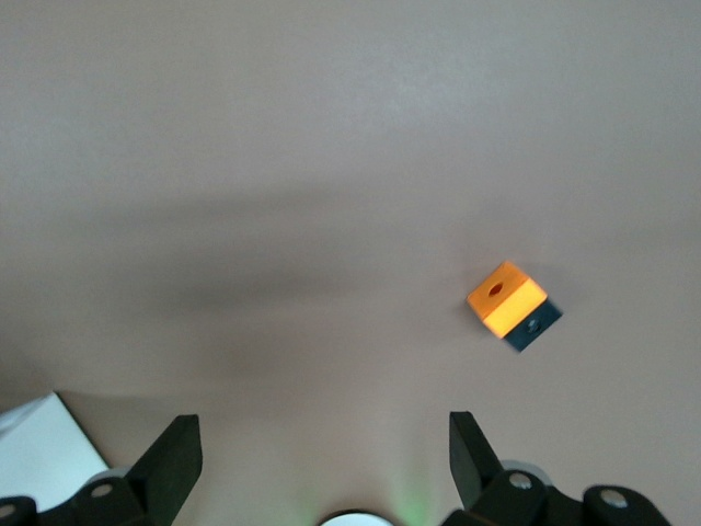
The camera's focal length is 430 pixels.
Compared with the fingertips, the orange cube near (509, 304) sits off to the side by 7.6 inches to the right.
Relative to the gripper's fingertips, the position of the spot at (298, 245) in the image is higher.
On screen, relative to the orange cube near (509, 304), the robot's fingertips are lower.
